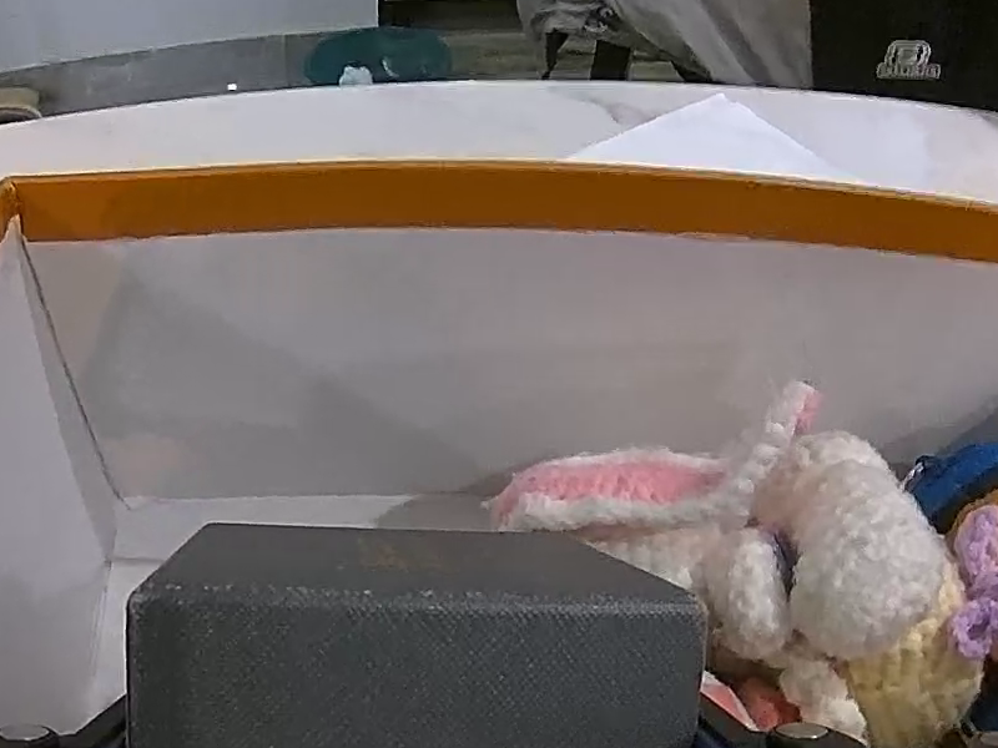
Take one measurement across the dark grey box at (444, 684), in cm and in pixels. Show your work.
Actual size ~ 7.0 cm
Endpoints: (126, 679), (698, 689)
Apparent size = sqrt((698 - 126)**2 + (689 - 679)**2) = 572 px
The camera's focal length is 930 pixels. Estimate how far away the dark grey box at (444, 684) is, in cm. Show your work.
Distance = focal length * actual size / apparent size = 930 * 7.0 / 572 = 11.4 cm
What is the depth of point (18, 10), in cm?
138.7
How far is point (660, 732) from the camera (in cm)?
11.2
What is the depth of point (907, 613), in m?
0.142
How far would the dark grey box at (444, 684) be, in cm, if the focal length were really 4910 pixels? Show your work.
Distance = focal length * actual size / apparent size = 4910 * 7.0 / 572 = 60.1 cm
